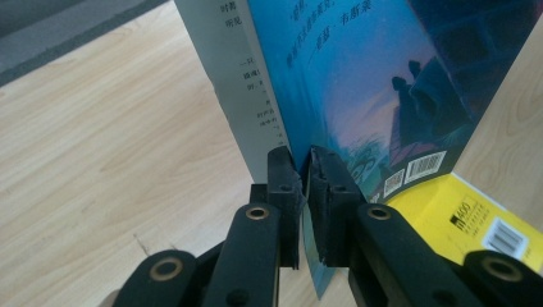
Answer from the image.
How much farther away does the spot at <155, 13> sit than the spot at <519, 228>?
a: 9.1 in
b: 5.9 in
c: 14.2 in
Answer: b
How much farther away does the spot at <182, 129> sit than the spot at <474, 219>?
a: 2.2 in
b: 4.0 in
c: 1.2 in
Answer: a
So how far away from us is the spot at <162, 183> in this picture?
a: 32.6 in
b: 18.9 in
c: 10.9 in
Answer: c
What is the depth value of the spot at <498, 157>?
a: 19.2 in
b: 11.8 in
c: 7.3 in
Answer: b
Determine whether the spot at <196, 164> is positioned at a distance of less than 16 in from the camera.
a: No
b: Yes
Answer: b
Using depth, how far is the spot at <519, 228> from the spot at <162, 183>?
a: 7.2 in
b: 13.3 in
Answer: b
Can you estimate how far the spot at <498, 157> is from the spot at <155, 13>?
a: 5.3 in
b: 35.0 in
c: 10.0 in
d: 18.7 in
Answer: d
